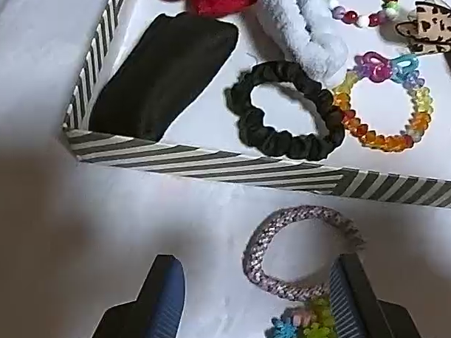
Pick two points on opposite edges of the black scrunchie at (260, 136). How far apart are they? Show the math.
Actual size ≈ 6.0 cm
Edges: (240, 137), (330, 91)
Size in pixels = √((330 - 240)² + (137 - 91)²) = 101 px
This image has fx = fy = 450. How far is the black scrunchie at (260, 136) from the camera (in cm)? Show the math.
Distance from the camera = focal length · actual size / size in pixels = 450 · 6.0 / 101 = 26.7 cm
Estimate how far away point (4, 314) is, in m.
0.20
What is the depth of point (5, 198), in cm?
23.2
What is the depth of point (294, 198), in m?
0.25
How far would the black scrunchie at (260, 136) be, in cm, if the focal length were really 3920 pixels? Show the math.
Distance from the camera = focal length · actual size / size in pixels = 3920 · 6.0 / 101 = 232.9 cm
